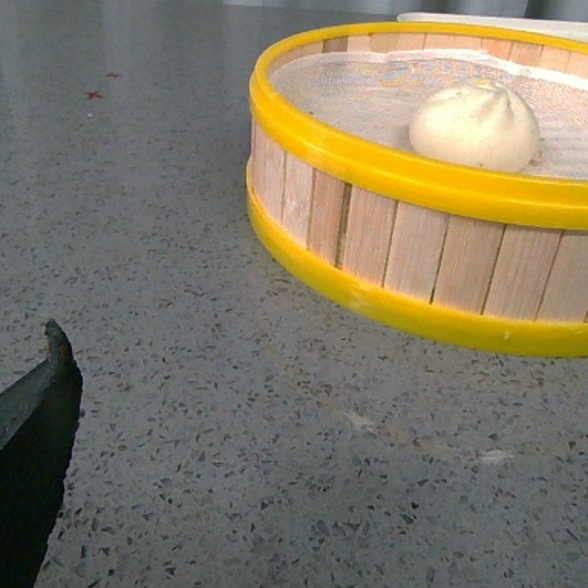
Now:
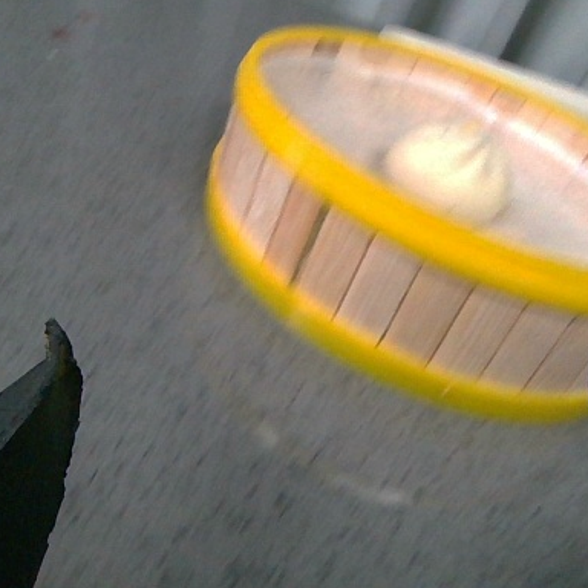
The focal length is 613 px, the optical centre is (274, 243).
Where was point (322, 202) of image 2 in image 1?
[344, 183]
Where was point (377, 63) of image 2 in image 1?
[387, 47]
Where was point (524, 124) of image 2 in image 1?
[549, 69]
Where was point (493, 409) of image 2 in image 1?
[560, 345]
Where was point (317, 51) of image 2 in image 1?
[326, 49]
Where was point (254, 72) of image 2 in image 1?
[265, 82]
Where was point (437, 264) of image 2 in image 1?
[463, 212]
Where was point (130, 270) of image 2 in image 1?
[188, 284]
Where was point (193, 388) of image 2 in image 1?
[260, 376]
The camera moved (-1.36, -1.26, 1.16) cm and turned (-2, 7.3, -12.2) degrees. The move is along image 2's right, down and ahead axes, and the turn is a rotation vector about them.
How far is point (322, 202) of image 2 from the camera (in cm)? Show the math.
Same point in image 1: (344, 183)
Lens distortion: small
Corrected for the turn = (344, 183) rotated by (2, -7.3, 12.2) degrees = (280, 170)
Parallax in x = 280 − 322 = -42 px
Pixels from centre = 280 − 274 = 6 px
Depth = (focal length × move right − pixels from centre × move ahead) / parallax = (613 × (-1.36) − 6 × 1.16) / (-42) = (-833.68 − 6.96) / (-42) = -840.64 / (-42) = 20.0 cm
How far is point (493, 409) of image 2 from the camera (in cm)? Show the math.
Same point in image 1: (560, 345)
Lens distortion: small
Corrected for the turn = (560, 345) rotated by (2, -7.3, 12.2) degrees = (445, 366)
Parallax in x = 445 − 493 = -48 px
Pixels from centre = 445 − 274 = 171 px
Depth = (focal length × move right − pixels from centre × move ahead) / parallax = (613 × (-1.36) − 171 × 1.16) / (-48) = (-833.68 − 198.36) / (-48) = -1032.04 / (-48) = 21.5 cm
